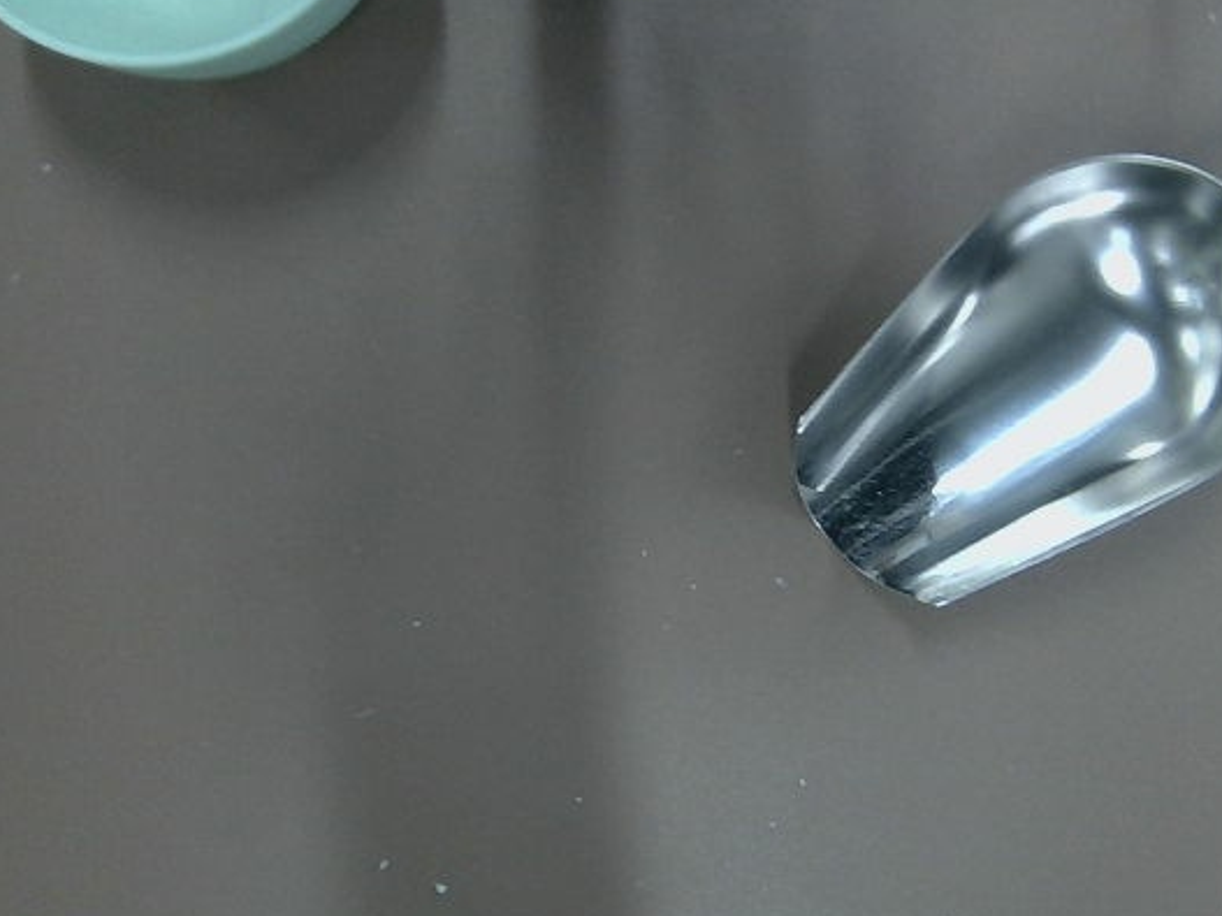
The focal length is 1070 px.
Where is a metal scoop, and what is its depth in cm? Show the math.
Location: (1090, 358)
Edges: (1066, 167), (1218, 472)
Span in the image = √((1218 - 1066)² + (472 - 167)²) = 341 px
Actual span ≈ 9.5 cm
Distance = focal length × actual span / span in the image = 1070 × 9.5 / 341 = 29.8 cm
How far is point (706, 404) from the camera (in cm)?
33.7
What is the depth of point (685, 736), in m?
0.335
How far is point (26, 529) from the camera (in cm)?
33.9
